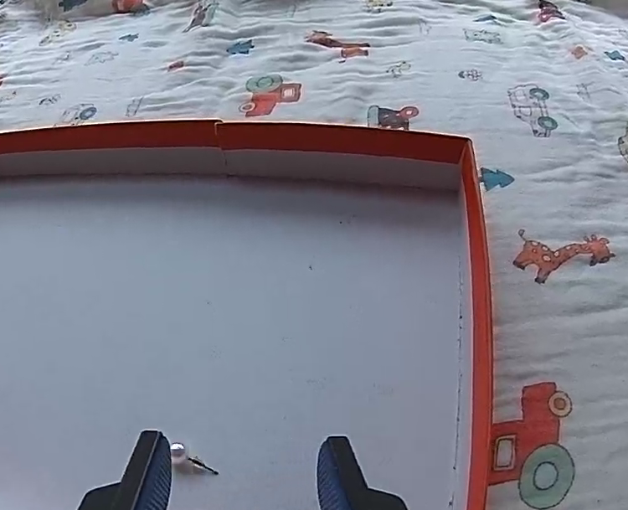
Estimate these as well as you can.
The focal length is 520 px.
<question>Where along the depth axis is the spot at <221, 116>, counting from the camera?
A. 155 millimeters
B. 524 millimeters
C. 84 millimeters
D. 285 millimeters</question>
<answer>D. 285 millimeters</answer>
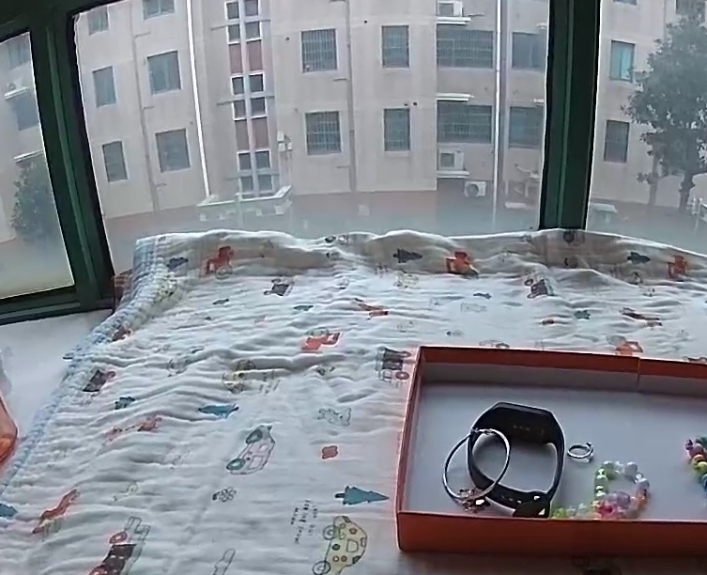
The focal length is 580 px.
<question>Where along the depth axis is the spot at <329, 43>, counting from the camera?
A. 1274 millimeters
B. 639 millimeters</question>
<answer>B. 639 millimeters</answer>
